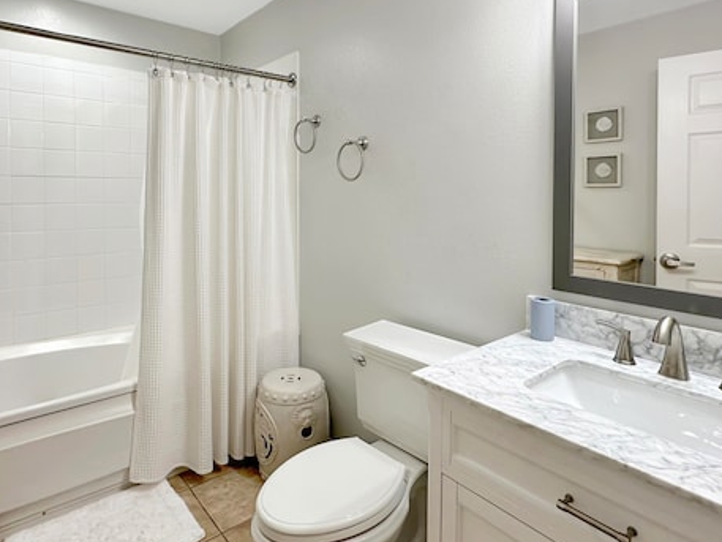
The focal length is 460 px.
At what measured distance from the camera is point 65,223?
238 centimetres

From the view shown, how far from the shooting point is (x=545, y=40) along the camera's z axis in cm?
142

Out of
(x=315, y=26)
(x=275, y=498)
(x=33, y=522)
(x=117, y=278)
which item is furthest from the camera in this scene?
(x=117, y=278)

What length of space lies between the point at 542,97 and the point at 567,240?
0.43m

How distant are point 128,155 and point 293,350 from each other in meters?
1.51

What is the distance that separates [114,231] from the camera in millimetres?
2566

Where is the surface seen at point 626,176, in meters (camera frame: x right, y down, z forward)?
(0.69, -0.25, 1.29)

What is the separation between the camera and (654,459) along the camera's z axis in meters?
0.79

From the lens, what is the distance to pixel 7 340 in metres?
2.21

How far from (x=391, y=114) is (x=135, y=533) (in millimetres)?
1952

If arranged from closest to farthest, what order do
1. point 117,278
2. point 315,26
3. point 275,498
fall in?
1. point 275,498
2. point 315,26
3. point 117,278

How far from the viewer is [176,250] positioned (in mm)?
1977

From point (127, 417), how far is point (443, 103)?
182 centimetres

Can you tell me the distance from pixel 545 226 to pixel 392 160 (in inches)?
26.6

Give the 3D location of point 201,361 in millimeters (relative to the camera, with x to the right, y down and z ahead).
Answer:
(-743, 418, 2040)

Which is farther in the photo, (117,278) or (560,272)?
(117,278)

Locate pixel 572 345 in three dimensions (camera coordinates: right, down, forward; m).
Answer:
(0.58, 0.21, 1.35)

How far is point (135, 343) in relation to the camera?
8.14ft

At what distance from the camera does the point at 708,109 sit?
3.81 ft

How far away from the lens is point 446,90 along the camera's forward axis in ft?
5.47

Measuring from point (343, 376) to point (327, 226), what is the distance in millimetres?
718

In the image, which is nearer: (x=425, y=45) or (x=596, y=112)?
(x=596, y=112)

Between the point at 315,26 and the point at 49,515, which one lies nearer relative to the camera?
the point at 49,515
